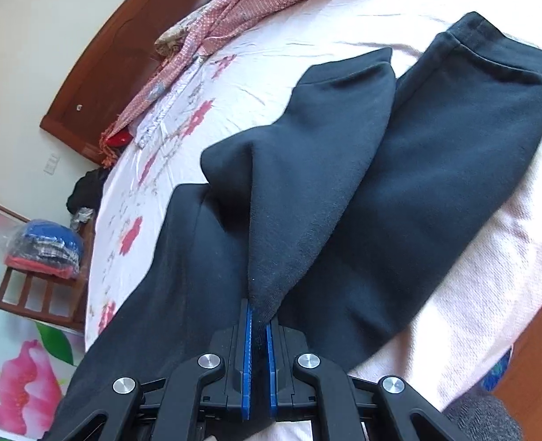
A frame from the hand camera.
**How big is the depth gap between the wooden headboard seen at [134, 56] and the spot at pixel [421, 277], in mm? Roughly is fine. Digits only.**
1300

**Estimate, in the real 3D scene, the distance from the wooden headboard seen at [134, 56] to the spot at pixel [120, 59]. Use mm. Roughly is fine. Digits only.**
101

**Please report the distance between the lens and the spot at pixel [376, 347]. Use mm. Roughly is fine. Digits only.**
139

